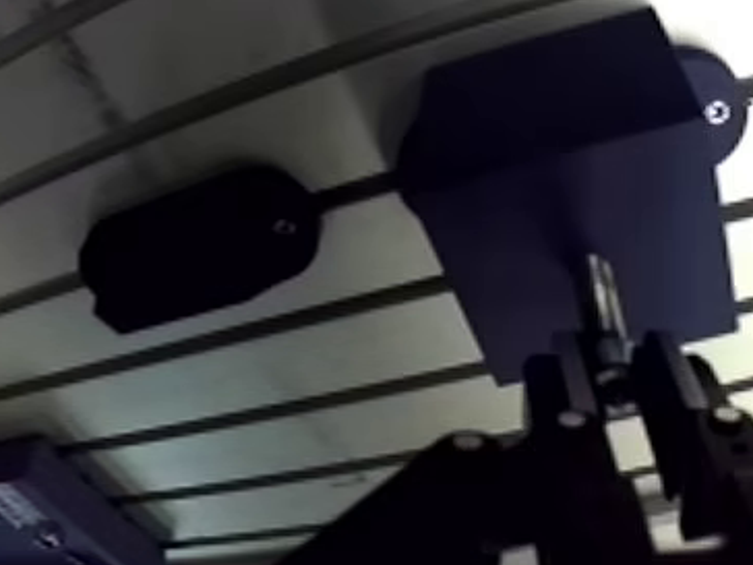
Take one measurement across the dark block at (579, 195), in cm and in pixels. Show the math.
Actual span ≈ 7.5 cm
Edges: (425, 230), (718, 164)
Apparent span = √((718 − 425)² + (230 − 164)²) = 300 px
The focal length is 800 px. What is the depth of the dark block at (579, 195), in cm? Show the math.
Depth = focal length × actual span ÷ apparent span = 800 × 7.5 ÷ 300 = 20.0 cm
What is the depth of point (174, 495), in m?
0.415
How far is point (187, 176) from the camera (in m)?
0.273
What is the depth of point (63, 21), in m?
0.233
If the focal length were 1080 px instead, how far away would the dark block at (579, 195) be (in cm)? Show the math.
Depth = focal length × actual span ÷ apparent span = 1080 × 7.5 ÷ 300 = 27.0 cm
